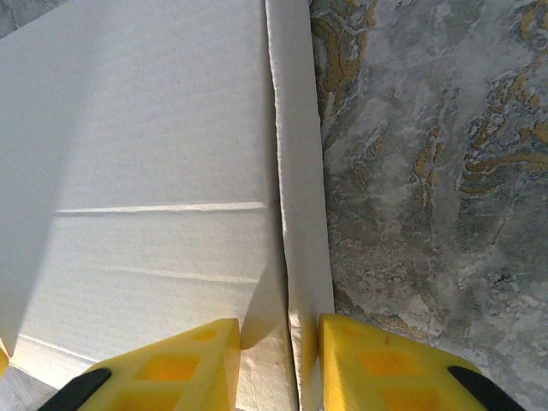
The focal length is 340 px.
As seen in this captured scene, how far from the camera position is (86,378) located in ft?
0.203

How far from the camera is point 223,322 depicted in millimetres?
86

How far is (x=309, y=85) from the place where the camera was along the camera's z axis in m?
0.099

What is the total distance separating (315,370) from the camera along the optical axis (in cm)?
10.1

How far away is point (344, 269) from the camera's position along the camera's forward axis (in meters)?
0.109

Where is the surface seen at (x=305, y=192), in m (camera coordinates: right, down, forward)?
(0.009, -0.004, 0.102)

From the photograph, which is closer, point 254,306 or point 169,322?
point 254,306

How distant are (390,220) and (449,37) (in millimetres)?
51

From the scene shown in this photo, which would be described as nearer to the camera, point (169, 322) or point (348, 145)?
point (348, 145)

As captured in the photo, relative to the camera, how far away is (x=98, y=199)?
0.144 m

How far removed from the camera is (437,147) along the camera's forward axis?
90 mm

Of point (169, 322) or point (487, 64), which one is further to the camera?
point (169, 322)

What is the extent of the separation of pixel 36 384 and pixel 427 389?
0.279 meters

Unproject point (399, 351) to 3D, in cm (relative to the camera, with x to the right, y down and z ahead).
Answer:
(2.6, 3.1, 7.0)

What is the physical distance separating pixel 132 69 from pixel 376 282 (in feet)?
0.387

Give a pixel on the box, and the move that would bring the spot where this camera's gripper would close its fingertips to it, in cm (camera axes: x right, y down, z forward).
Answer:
(155,128), offset (-4.6, -6.4, 3.1)

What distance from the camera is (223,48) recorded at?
0.349 ft

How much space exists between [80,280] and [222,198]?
0.095m
